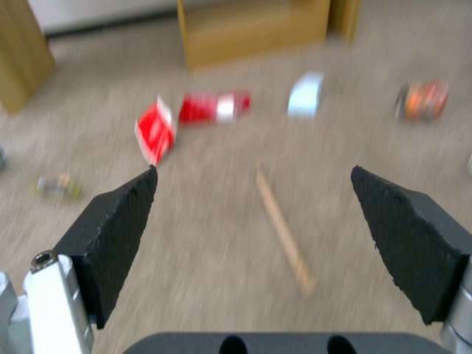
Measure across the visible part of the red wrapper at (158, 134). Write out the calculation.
Actual size ≈ 12.6 cm
Edges: (140, 117), (172, 146)
Apparent size = √((172 − 140)² + (146 − 117)²) = 43 px
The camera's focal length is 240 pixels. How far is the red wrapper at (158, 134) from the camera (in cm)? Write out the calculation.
Depth = focal length × actual size / apparent size = 240 × 12.6 / 43 = 70.3 cm
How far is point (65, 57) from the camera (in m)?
1.160
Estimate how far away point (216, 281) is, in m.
0.431
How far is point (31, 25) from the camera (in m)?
0.998
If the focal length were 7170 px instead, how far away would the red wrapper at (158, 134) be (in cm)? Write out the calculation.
Depth = focal length × actual size / apparent size = 7170 × 12.6 / 43 = 2101.0 cm
